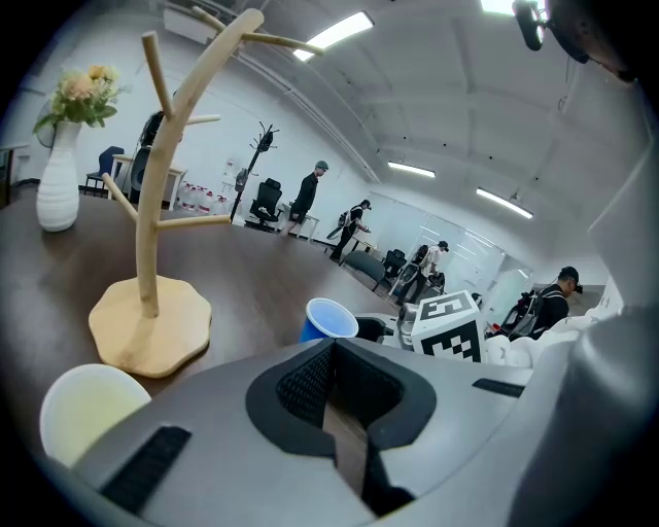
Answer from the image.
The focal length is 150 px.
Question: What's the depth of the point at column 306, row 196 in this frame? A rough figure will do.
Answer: 87 in.

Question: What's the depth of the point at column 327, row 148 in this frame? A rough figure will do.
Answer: 127 in.

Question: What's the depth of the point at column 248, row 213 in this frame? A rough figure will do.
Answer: 112 in.

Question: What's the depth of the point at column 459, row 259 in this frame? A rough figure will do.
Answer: 124 in.

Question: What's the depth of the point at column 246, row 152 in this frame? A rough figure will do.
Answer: 89 in.

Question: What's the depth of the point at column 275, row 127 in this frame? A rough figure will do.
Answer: 90 in.

